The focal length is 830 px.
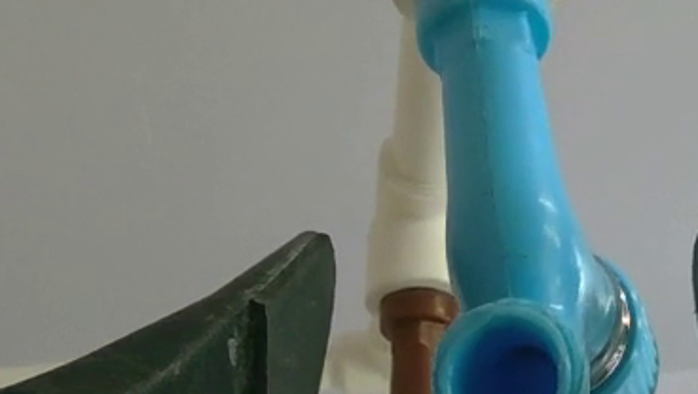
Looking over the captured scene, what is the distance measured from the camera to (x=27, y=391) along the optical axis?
86mm

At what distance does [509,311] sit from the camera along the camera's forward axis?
105mm

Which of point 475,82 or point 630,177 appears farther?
point 630,177

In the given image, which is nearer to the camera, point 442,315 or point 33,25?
point 442,315

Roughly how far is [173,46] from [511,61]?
17.11 inches

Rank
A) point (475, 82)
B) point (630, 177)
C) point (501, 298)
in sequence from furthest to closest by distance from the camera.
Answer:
point (630, 177), point (475, 82), point (501, 298)

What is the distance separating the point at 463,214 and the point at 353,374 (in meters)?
0.301

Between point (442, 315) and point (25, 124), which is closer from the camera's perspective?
point (442, 315)

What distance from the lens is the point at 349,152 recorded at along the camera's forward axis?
59.9 centimetres

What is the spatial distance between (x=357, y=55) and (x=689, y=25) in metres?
0.231

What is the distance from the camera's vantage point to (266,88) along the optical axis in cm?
57.0

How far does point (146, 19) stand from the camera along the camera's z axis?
0.541 metres

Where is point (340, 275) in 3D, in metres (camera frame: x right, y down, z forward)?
(-0.004, 0.061, 0.658)

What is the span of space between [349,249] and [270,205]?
70 millimetres

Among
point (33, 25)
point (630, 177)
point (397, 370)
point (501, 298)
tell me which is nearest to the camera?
point (501, 298)

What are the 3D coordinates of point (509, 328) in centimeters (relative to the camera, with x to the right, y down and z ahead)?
(2.1, 1.7, 10.5)

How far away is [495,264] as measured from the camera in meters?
0.120

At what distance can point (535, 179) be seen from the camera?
129 mm

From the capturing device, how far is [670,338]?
28.43 inches

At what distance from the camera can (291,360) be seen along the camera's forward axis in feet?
0.405

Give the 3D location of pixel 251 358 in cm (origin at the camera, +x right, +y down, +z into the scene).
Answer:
(-1.1, 2.0, 10.7)

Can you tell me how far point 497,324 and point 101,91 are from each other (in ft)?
1.638

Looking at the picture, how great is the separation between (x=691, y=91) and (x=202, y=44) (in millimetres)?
343
